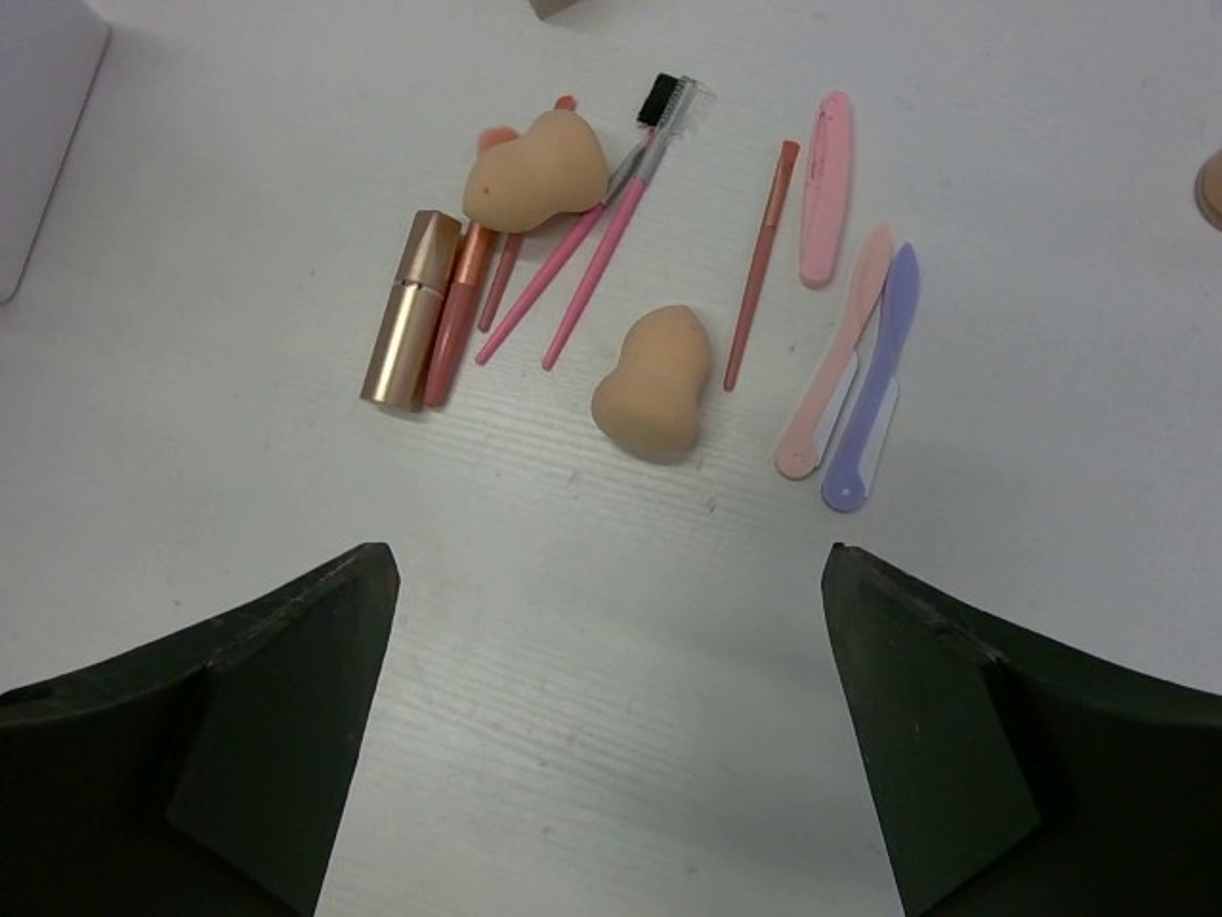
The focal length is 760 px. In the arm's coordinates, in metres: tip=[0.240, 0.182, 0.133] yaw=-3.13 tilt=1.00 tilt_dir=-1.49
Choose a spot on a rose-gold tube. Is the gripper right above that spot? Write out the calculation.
Rose-gold tube: pixel (413, 310)
Where the gripper would land: (648, 562)
Offset right in the picture ≈ -0.089 m
Offset up in the picture ≈ 0.096 m
Picture right, in the arm's axes = (cos(yaw), sin(yaw)) = (cos(-3.13), sin(-3.13)) = (-1.000, -0.012)
Picture up, in the arm's axes = (-sin(yaw), cos(yaw)) = (0.012, -1.000)
Move = offset right × picture right + offset up × picture up = -0.089 × (-1.000, -0.012) + 0.096 × (0.012, -1.000) = (0.090, -0.095) m
New position = tip + move = (0.240, 0.182) + (0.090, -0.095) = (0.330, 0.087) m
Distance to move = √(0.090² + (-0.095)²) = 0.131 m
Lined up (within 0.02 m)? 0.131 ≥ 0.02, so no
